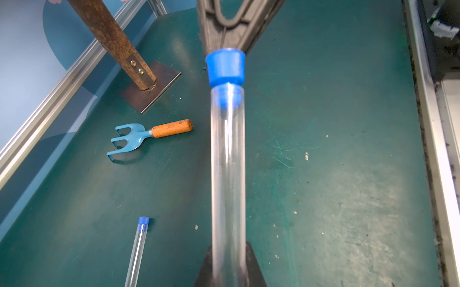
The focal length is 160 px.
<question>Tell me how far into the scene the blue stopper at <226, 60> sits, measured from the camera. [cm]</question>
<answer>6.1cm</answer>
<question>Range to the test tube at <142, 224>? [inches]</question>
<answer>9.8in</answer>
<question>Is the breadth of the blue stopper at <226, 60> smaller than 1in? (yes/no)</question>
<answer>Yes</answer>
